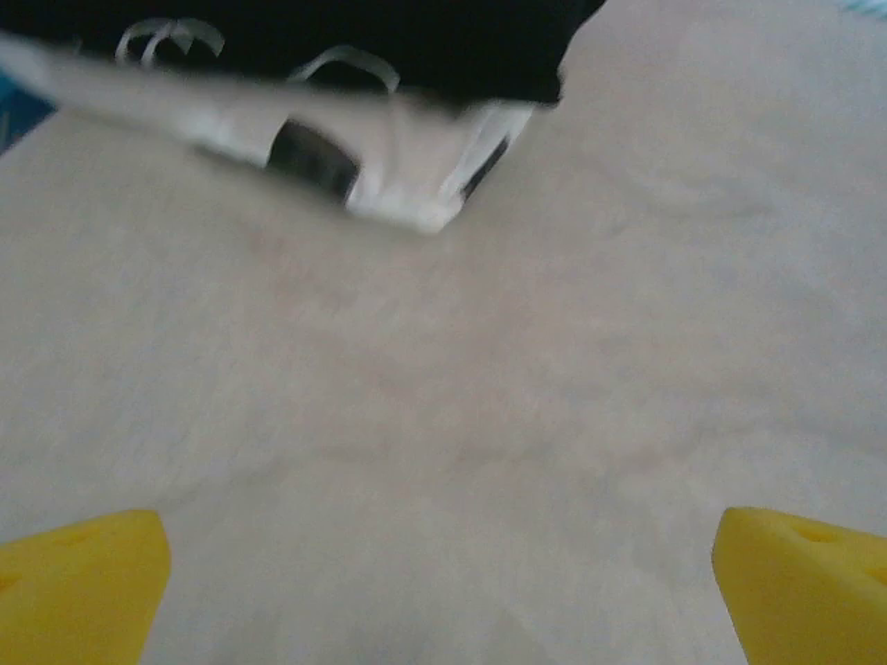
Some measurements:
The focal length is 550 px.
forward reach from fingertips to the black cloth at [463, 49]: 0.156 metres
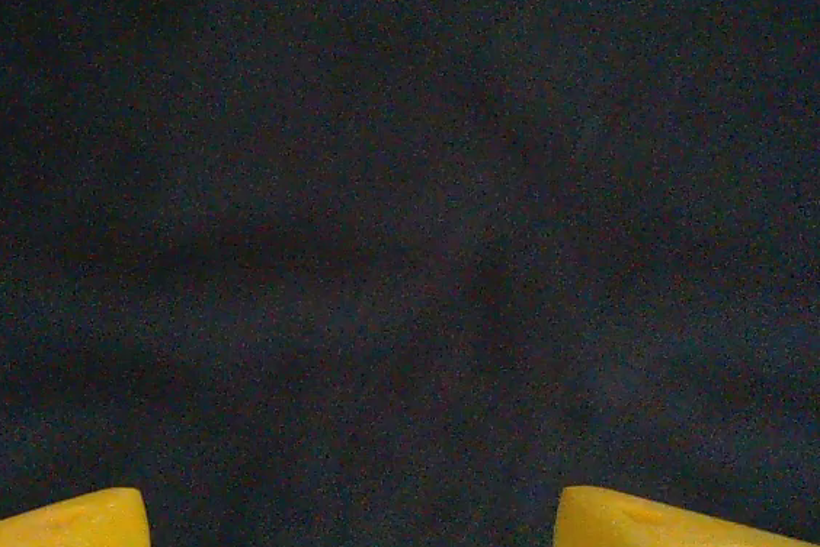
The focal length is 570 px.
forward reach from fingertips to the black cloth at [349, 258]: 0.047 metres
